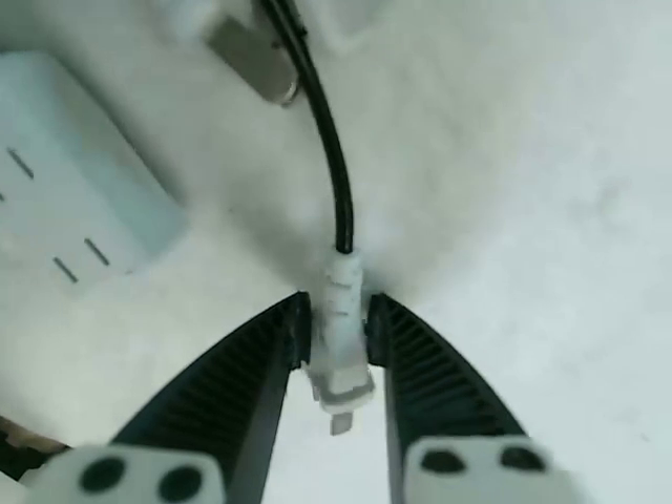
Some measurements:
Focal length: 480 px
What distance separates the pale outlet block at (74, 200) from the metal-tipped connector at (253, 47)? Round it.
About 5 centimeters apart.
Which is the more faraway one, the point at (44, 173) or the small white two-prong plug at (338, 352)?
I think the small white two-prong plug at (338, 352).
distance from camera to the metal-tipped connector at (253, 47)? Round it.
The depth is 9 centimeters.
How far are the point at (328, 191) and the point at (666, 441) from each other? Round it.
Roughly 12 centimeters.
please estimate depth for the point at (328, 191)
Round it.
I'd estimate 11 centimeters.
